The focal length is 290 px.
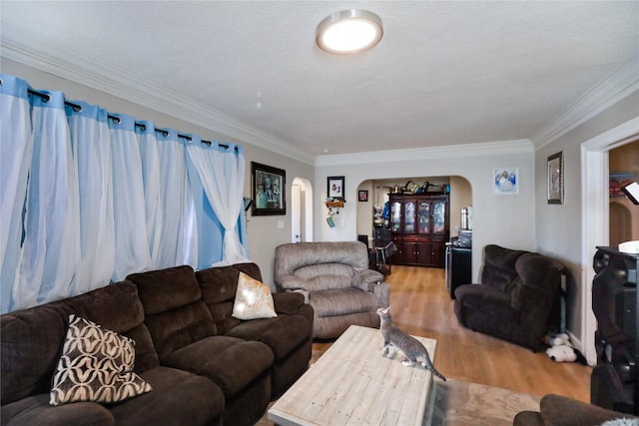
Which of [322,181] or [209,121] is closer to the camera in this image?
[209,121]

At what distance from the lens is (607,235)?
261 cm

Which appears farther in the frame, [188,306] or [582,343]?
[582,343]

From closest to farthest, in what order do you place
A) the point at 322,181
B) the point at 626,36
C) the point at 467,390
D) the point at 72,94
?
the point at 626,36
the point at 72,94
the point at 467,390
the point at 322,181

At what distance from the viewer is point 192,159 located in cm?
265

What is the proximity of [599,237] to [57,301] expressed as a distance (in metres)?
4.10

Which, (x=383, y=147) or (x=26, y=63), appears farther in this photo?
(x=383, y=147)

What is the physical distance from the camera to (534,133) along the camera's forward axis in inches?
142

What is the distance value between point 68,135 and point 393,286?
5.26m

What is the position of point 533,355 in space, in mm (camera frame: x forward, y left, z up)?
(2902, -2143, -1428)

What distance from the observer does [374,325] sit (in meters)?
3.34

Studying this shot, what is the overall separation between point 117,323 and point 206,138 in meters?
1.89

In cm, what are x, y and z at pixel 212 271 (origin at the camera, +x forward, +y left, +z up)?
(253, 94, -51)

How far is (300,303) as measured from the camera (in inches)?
110

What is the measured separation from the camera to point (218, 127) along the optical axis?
3043 millimetres

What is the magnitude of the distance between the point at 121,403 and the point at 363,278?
2667mm

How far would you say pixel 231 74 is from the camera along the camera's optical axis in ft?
6.73

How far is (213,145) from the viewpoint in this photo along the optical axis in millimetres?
2861

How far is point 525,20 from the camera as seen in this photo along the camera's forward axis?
1.46 meters

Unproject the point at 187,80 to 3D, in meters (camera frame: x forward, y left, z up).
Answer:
(2.16, 0.99, 0.99)

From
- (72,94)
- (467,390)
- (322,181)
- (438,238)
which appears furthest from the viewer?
(438,238)

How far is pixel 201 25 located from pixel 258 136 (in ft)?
6.80

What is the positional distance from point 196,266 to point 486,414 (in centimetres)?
253
